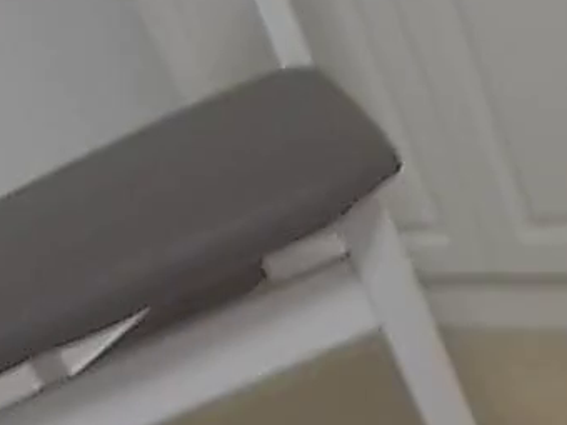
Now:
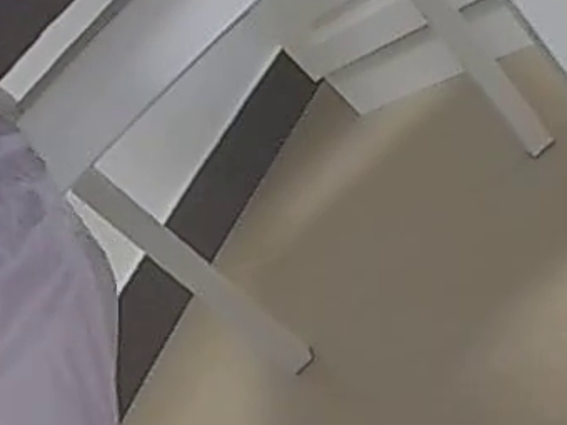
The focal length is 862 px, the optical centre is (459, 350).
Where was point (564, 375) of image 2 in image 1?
out of view
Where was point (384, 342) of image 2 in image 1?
out of view
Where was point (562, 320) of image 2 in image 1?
out of view
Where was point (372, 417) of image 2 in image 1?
out of view
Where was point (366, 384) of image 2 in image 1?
out of view
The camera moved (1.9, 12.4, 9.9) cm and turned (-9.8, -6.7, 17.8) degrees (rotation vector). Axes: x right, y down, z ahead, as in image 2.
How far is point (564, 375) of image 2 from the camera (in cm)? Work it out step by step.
In image 1: out of view, so can't triangulate
Depth ≈ 62.6 cm
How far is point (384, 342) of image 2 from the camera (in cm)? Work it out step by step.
In image 1: out of view, so can't triangulate
Depth ≈ 81.0 cm
